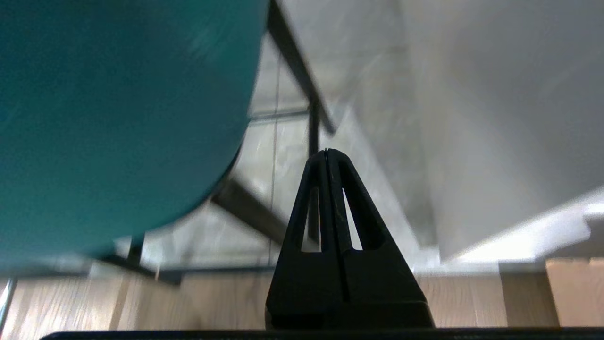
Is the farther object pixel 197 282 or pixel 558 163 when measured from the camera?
pixel 197 282

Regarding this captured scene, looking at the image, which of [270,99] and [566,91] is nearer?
[566,91]

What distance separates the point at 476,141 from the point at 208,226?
64.3 cm

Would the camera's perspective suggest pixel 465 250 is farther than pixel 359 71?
No

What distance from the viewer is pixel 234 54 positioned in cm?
15.0

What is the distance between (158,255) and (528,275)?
2.748 feet

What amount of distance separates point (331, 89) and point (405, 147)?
0.880ft

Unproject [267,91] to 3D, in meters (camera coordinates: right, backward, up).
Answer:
(-0.105, -0.918, 0.237)

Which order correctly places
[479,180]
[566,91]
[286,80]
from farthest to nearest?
[286,80] > [479,180] > [566,91]

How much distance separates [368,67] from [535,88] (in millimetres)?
693

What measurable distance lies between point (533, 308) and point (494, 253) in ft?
0.576

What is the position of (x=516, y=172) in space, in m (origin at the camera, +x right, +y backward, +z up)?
(0.185, -0.262, -0.001)

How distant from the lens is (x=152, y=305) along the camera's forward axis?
737 mm

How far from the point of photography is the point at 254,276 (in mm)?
714

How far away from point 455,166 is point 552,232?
0.245 meters

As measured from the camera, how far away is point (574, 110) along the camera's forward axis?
0.186 m

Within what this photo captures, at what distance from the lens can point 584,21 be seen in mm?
175

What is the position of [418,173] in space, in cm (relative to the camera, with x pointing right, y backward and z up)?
(27.6, -72.8, -0.6)

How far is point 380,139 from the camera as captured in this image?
0.783 m

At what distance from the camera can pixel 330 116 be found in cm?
83.9

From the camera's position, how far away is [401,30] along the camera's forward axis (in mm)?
899

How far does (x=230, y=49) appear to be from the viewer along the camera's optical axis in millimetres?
146

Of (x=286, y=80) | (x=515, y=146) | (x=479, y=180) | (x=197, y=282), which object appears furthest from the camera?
(x=286, y=80)
